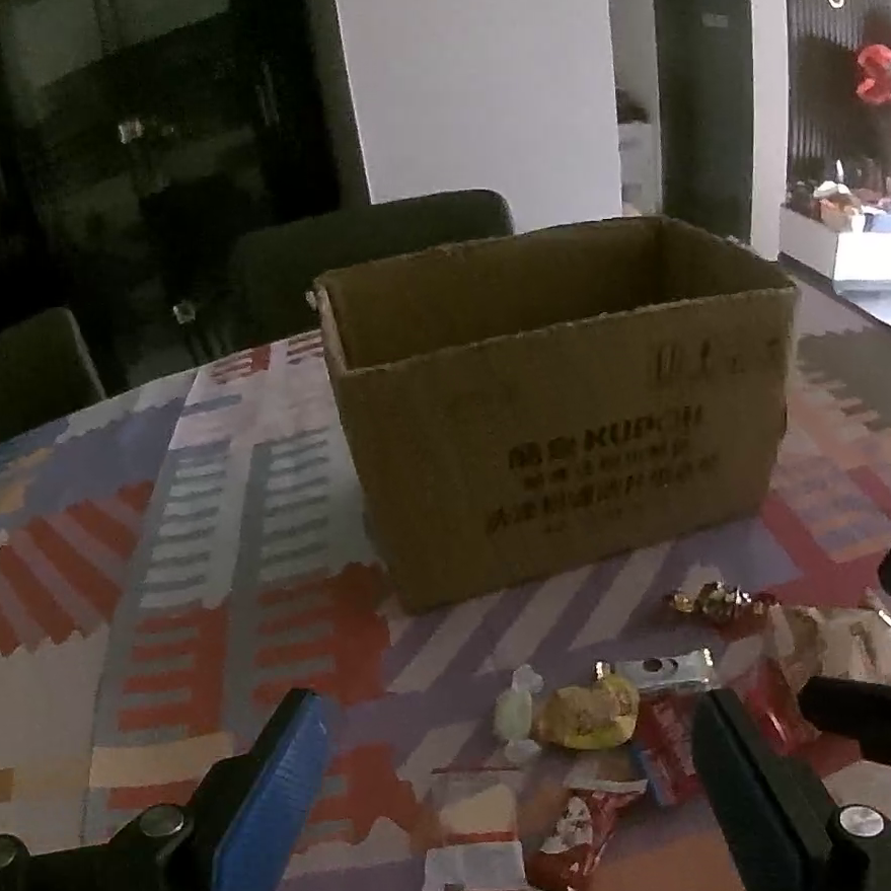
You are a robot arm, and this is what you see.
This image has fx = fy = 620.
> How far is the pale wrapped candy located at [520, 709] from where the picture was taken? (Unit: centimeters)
28.2 centimeters.
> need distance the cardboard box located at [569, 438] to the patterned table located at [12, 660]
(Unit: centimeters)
41.4 centimeters.
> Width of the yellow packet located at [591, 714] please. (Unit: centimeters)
4.8 centimeters.
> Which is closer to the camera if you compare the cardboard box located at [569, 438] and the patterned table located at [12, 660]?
The cardboard box.
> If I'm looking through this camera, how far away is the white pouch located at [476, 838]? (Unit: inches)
9.3 inches.
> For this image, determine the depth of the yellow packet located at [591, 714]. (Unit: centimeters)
26.9 centimeters.
